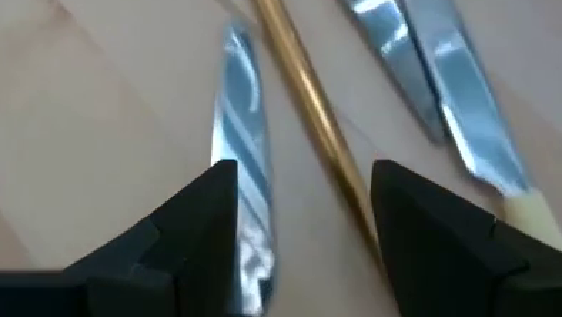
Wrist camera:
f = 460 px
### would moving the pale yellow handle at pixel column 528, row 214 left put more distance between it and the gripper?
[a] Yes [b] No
b

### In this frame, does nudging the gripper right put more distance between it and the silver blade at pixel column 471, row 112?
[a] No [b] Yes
a

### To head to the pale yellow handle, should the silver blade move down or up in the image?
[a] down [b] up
a

